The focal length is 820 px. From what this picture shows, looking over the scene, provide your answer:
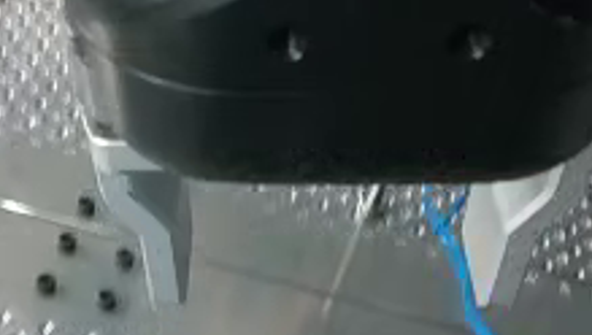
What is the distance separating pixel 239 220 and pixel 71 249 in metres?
0.097

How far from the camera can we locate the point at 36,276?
0.397m

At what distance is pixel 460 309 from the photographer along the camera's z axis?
45.2cm

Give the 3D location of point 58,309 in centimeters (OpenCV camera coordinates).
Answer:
(-11.4, 6.8, 38.7)

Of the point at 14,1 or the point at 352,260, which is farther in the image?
the point at 14,1

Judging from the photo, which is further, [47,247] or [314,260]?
[314,260]

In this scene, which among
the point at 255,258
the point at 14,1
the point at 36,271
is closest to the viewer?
the point at 36,271

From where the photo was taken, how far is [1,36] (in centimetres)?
54.4

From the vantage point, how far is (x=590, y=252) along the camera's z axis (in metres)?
0.517

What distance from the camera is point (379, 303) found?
0.440m

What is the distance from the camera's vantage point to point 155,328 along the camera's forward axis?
0.391 metres

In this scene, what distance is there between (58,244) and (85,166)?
0.065 meters

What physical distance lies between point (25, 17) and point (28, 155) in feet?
0.475

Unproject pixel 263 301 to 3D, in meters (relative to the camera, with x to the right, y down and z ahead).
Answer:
(-0.017, 0.069, 0.422)

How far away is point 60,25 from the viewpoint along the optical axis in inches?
22.42

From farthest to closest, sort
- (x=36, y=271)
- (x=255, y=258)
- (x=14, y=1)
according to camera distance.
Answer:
(x=14, y=1), (x=255, y=258), (x=36, y=271)

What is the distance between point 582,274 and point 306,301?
182mm

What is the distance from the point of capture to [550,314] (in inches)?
18.34

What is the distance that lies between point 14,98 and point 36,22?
0.284 ft

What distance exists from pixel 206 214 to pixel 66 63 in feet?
0.517

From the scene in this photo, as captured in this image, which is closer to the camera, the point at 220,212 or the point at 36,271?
the point at 36,271

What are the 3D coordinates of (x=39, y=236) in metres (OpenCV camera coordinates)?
(-0.133, 0.035, 0.419)

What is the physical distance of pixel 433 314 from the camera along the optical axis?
444 mm
